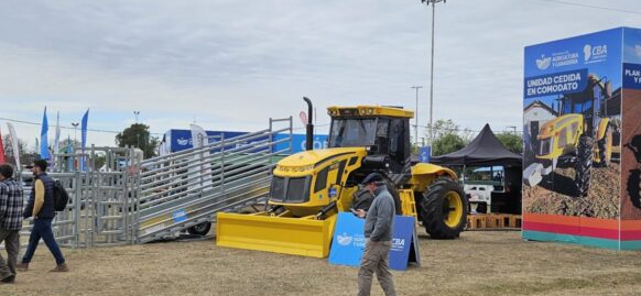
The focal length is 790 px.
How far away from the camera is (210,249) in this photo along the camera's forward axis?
15497 mm

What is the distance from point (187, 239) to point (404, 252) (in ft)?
20.9

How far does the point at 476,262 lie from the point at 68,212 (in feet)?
27.3

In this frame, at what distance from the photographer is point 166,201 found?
17.3 m

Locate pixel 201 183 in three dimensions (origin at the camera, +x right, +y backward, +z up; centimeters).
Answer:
(-271, -1783, -81)

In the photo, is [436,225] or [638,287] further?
[436,225]

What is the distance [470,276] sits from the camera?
1228cm

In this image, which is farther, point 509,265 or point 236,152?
point 236,152

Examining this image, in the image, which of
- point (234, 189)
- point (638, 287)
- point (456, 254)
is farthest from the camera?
point (234, 189)

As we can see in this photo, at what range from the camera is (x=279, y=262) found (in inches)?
530

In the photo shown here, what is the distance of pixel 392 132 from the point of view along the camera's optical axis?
16.6 m

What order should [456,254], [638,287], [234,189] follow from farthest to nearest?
[234,189] → [456,254] → [638,287]

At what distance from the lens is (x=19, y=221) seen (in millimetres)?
11090

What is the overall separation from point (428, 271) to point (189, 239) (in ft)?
22.1

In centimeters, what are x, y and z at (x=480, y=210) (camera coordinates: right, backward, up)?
(552, -2689, -217)

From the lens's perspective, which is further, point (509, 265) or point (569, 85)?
point (569, 85)

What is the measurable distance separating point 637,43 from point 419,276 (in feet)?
26.8

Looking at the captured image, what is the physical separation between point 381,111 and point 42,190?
7368 mm

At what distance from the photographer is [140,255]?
14.4 metres

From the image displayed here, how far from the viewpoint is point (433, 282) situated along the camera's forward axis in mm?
11686

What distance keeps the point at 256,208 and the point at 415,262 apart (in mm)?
5997

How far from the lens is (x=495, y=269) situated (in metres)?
13.2

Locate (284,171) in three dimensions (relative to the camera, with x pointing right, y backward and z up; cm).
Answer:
(-71, -1557, -46)
